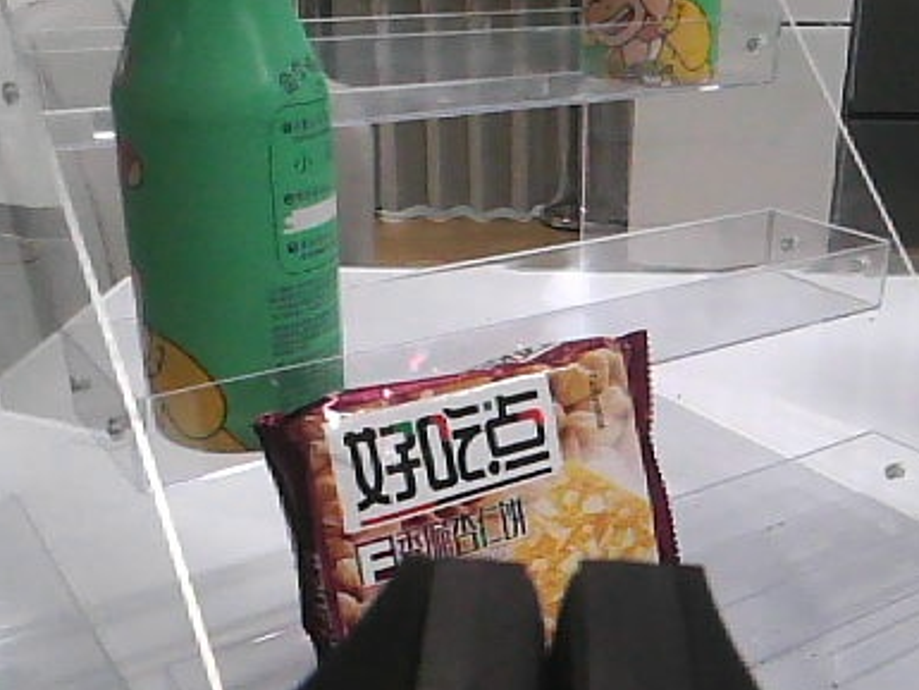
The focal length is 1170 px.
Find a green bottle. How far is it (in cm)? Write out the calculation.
Location: (220, 91)
Edge pixels: (120, 161), (329, 143)
Span in pixels = sqrt((329 - 120)**2 + (161 - 143)**2) = 210 px
Physical span ~ 6.2 cm
Distance = focal length * physical span / span in pixels = 1170 * 6.2 / 210 = 34.5 cm
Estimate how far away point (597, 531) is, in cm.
39.9
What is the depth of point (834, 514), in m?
0.56
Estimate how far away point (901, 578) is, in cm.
50.6
